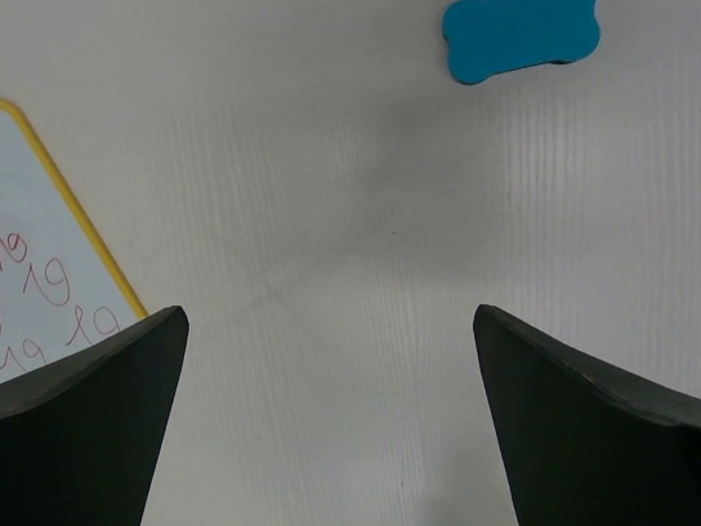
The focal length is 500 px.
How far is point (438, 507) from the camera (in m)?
0.35
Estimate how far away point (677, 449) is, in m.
0.06
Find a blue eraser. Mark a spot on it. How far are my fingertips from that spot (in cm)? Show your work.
Where the fingertips would meet: at (327, 320), depth ~ 14.9 cm
Blue eraser: at (521, 26), depth ~ 24.5 cm
Ahead = object depth - fingertip depth = 24.5 - 14.9 = 9.6 cm
Right of the fingertips ~ 9.4 cm
Down from the fingertips ~ -13.2 cm
Straight-line distance = sqrt(ahead**2 + right**2 + down**2) = sqrt(9.6**2 + 9.4**2 + (-13.2)**2) = 18.8 cm
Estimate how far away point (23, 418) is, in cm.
7.4
